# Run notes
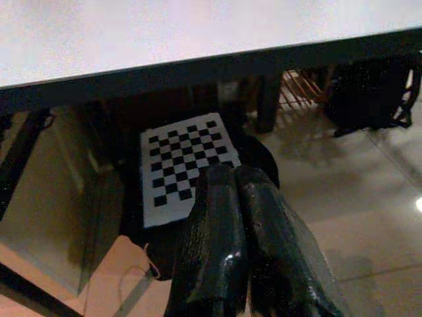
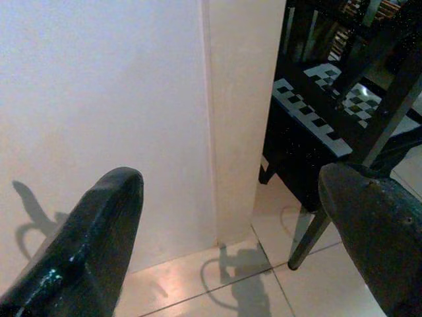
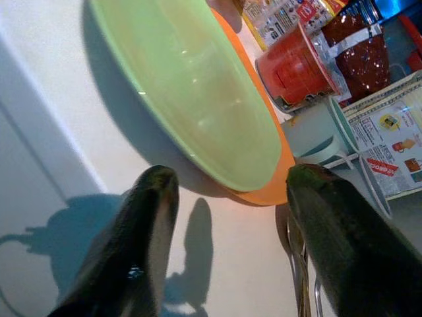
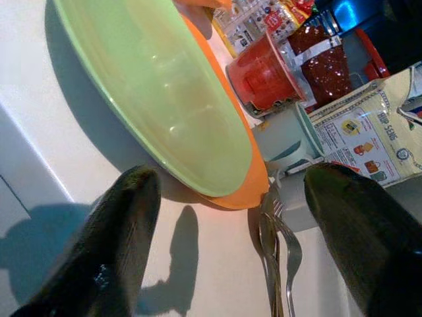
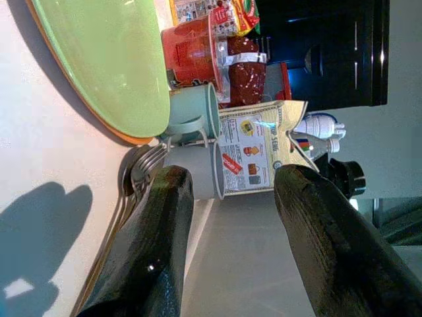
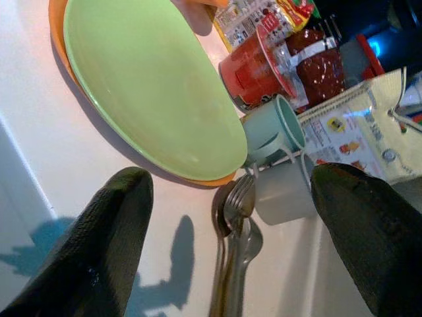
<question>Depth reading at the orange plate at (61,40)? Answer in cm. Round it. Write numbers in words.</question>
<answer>seventeen centimetres</answer>
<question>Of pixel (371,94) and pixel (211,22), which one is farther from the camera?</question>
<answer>pixel (211,22)</answer>
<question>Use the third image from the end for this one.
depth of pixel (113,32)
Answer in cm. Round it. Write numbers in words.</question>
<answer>eighteen centimetres</answer>
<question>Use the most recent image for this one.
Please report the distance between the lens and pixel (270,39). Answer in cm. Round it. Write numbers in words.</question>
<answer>forty-eight centimetres</answer>
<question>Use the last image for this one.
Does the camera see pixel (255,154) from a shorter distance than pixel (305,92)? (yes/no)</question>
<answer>yes</answer>
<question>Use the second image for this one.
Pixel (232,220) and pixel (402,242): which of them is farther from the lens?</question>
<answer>pixel (232,220)</answer>
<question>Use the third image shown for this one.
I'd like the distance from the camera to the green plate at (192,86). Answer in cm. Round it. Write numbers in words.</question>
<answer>twenty-two centimetres</answer>
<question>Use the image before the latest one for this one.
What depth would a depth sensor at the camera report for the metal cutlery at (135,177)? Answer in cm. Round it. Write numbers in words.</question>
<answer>twenty-six centimetres</answer>
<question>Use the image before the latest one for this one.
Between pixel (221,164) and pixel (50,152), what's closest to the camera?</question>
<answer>pixel (50,152)</answer>
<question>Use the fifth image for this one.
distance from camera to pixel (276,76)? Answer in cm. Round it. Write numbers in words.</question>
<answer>fifty-nine centimetres</answer>
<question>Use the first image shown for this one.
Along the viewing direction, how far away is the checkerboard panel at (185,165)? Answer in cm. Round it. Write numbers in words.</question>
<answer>seventy-six centimetres</answer>
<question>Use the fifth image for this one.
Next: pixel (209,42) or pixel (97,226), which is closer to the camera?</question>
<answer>pixel (97,226)</answer>
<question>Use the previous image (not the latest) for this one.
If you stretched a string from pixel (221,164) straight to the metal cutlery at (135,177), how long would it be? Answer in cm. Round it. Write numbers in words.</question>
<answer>eighteen centimetres</answer>
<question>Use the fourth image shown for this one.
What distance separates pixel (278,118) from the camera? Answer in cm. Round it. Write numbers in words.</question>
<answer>thirty-five centimetres</answer>
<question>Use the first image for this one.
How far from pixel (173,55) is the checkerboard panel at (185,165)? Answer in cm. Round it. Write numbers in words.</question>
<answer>sixty-one centimetres</answer>
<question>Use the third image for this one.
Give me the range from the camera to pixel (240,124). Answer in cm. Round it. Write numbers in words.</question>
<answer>twenty-six centimetres</answer>
